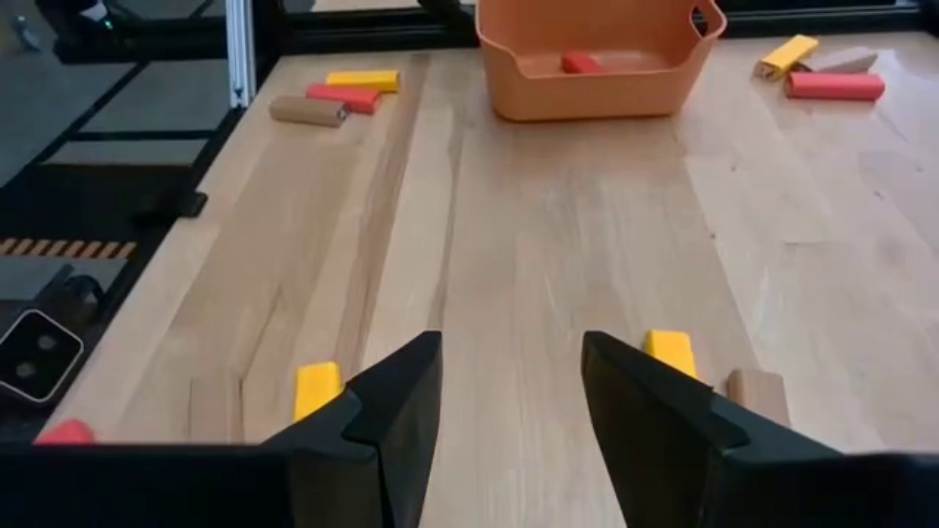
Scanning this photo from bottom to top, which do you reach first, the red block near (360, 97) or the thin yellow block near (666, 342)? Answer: The thin yellow block.
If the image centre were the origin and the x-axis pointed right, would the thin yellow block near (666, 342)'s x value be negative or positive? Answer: Positive.
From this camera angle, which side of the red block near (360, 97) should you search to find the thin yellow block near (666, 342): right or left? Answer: Right.
